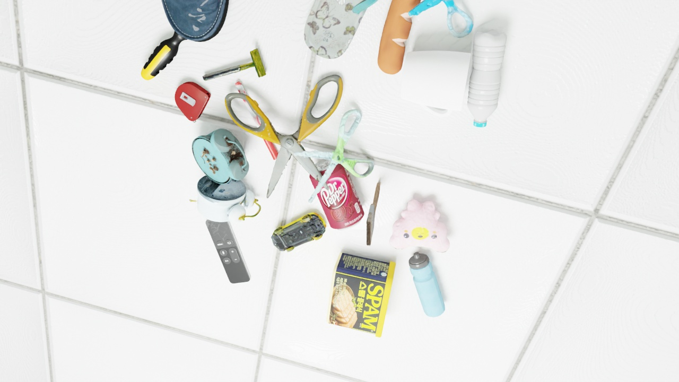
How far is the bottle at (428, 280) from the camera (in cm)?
87.6
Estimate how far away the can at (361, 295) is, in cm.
89.0
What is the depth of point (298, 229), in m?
0.86
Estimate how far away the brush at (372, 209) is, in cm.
76.8
